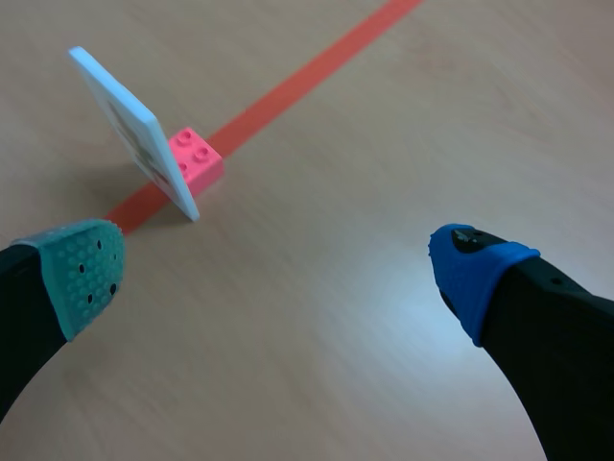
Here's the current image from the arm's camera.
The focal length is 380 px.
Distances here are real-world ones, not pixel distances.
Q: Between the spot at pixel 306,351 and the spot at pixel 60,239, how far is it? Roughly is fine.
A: 0.15 meters
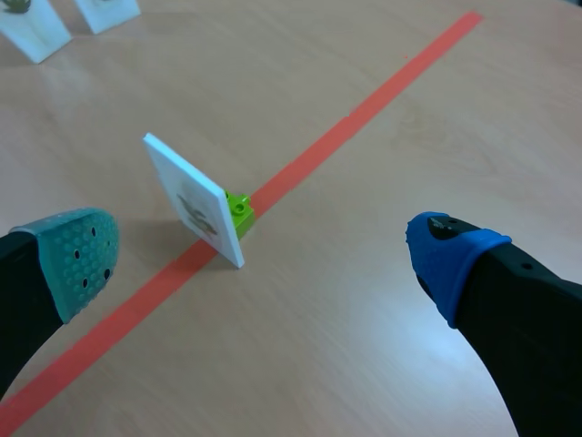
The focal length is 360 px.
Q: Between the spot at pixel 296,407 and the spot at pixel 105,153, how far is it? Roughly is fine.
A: 0.27 meters
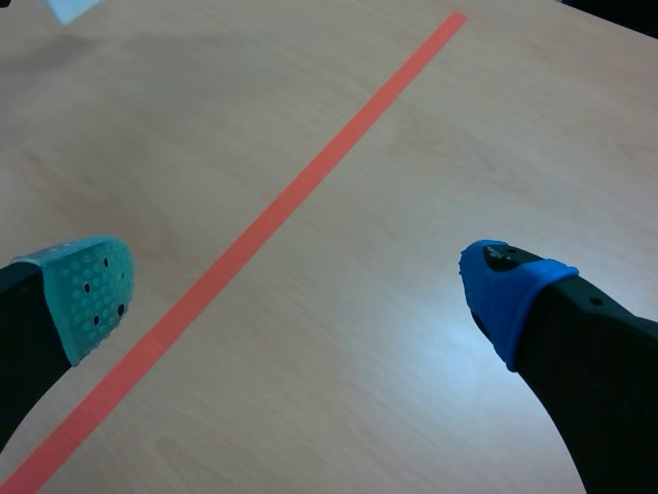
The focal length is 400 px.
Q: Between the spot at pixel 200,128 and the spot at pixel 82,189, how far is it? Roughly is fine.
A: 0.12 meters
